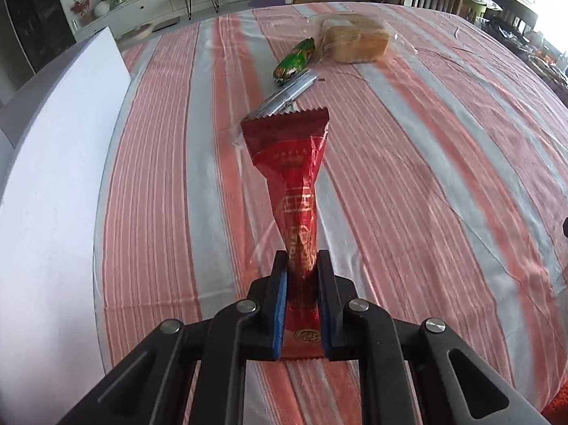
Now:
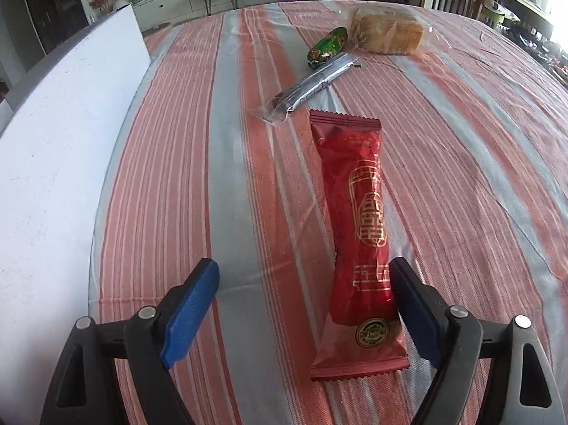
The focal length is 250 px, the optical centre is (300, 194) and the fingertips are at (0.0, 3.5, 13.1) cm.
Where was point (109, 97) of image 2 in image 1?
[94, 122]
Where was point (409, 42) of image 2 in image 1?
[374, 49]
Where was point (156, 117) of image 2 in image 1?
[139, 138]
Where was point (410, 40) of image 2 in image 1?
[376, 48]
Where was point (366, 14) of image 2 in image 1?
[331, 25]
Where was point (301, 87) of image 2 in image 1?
[266, 108]
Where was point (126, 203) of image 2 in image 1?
[119, 223]
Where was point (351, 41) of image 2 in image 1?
[317, 54]
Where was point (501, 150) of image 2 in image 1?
[460, 155]
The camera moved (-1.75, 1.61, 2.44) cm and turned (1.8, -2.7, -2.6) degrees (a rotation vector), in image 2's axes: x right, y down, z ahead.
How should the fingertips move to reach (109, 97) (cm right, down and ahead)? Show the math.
In image 1: (94, 122)
Lens distortion: too large to triangulate
Estimated depth: about 17.9 cm
Right of the camera: about -19.0 cm
Down from the camera: about -9.6 cm
From the fingertips = (right, down, depth) - fingertips = (-19.0, -9.6, 17.9) - (0.0, 3.5, 13.1) = (-19.0, -13.1, 4.8) cm
Would the fingertips close on that exact spot? no
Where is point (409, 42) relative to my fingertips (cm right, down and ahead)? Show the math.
In image 1: (374, 49)
Lens distortion: too large to triangulate
Estimated depth: about 23.0 cm
Right of the camera: about 12.6 cm
Down from the camera: about -17.8 cm
From the fingertips = (right, down, depth) - fingertips = (12.6, -17.8, 23.0) - (0.0, 3.5, 13.1) = (12.6, -21.3, 9.9) cm
Would the fingertips close on that exact spot? no
